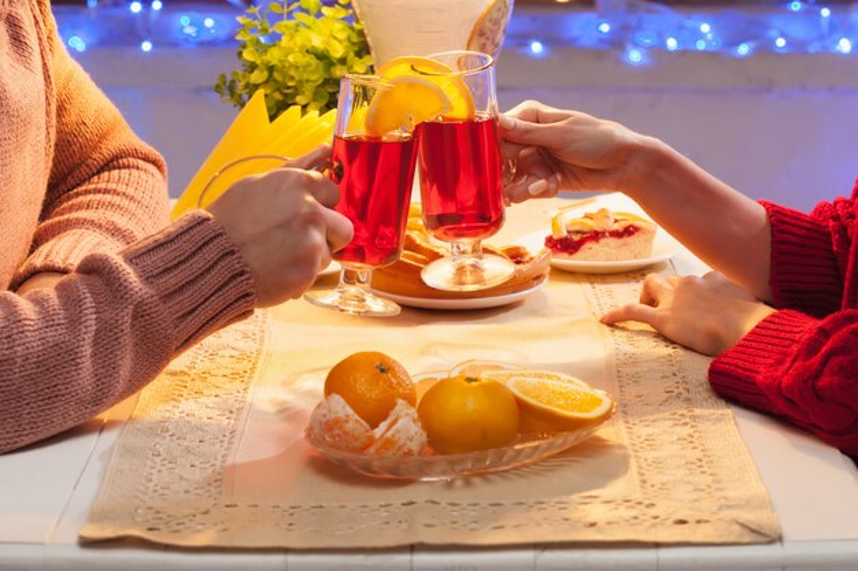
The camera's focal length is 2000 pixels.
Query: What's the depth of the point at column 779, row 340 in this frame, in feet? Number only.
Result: 4.7
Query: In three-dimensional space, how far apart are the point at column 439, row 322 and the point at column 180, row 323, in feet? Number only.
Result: 1.0
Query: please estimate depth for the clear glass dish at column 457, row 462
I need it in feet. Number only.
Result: 4.1
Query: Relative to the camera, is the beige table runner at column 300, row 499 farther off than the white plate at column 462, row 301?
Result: No.
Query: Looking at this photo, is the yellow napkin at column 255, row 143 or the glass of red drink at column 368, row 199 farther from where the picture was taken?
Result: yellow napkin
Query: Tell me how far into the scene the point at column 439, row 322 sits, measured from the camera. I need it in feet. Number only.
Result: 5.2
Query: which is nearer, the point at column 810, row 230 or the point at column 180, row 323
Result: point at column 180, row 323
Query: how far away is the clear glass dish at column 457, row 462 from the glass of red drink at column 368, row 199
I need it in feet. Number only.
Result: 0.7
